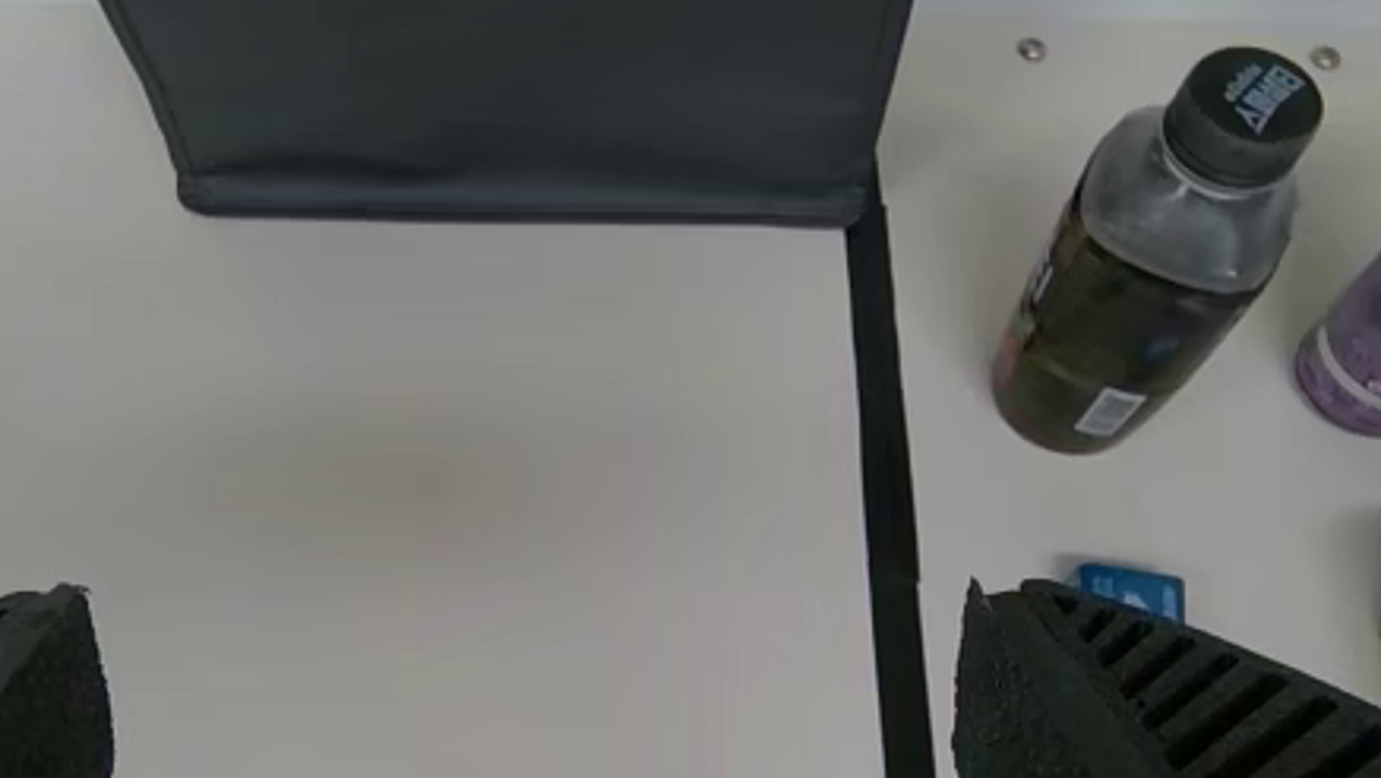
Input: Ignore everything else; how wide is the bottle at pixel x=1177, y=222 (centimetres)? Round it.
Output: 7 cm
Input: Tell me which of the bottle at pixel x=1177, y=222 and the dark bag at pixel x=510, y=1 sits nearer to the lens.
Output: the bottle
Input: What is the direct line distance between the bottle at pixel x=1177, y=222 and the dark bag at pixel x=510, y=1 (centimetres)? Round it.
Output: 24 cm
